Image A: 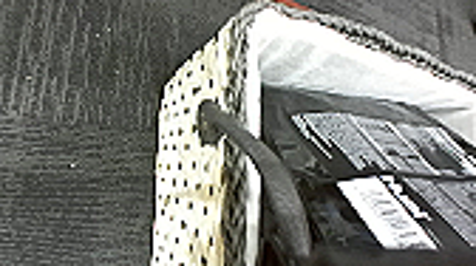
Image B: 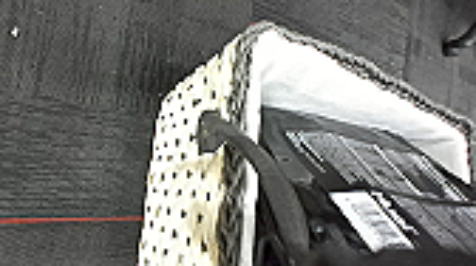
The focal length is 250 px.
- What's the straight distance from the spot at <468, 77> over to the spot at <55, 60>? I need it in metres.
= 1.511
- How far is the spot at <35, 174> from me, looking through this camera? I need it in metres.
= 0.392
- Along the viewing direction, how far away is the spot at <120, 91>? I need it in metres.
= 0.449
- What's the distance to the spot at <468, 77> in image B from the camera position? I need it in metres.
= 1.116
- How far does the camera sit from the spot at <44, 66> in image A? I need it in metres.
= 0.250
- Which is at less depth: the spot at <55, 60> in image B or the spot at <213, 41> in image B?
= spot at <55, 60> in image B
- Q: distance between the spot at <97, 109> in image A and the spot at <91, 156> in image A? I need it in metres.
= 0.051
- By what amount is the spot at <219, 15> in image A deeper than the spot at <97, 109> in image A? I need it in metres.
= 0.091
